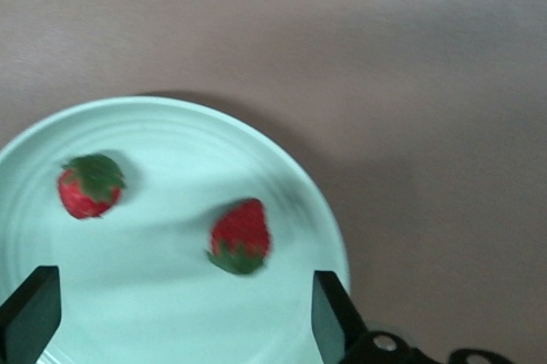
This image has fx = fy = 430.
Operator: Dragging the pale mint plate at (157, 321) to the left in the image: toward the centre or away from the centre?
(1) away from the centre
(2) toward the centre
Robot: 1
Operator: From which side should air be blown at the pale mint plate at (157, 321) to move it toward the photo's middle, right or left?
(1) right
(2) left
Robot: 2
